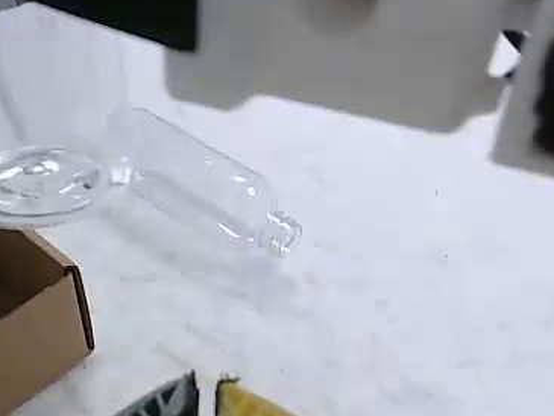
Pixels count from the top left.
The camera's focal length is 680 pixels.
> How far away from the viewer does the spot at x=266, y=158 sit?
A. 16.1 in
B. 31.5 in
A.
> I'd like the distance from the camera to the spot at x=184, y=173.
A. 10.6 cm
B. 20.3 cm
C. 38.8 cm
C.
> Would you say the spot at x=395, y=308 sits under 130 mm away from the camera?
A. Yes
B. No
B.
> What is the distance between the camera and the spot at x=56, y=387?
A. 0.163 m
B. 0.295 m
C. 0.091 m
B.
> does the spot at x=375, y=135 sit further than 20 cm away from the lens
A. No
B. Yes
B.
